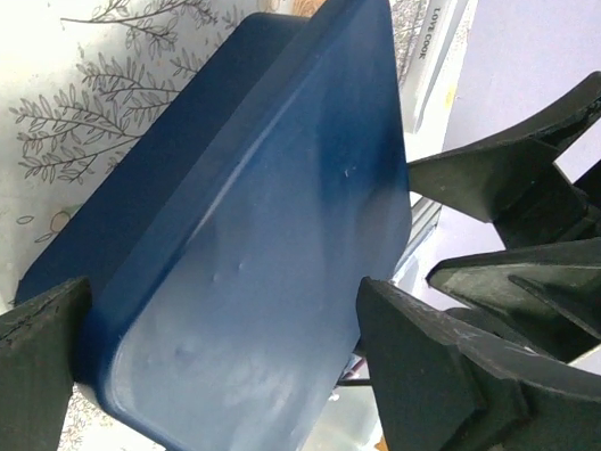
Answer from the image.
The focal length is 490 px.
Q: Can you tell how far the point at (241, 13) is from the camera?
A. 22cm B. 35cm
A: A.
Q: What is the depth value of the point at (476, 146)?
A. 30cm B. 57cm
A: A.
Q: From this vantage point, how far off is the point at (353, 117)?
A. 21cm B. 37cm
A: A.
Q: Which object has the greater depth, the point at (590, 380) or the point at (277, 64)?
A. the point at (277, 64) B. the point at (590, 380)
A: A.
Q: closer one? the point at (162, 243) / the point at (474, 224)
A. the point at (474, 224) B. the point at (162, 243)
A: B.
Q: Say how far the point at (590, 380) is from the point at (277, 64).
A. 7cm B. 14cm
A: B.
Q: How far does the point at (353, 117) sit from the point at (476, 146)?
A. 6cm B. 12cm C. 3cm
A: B.
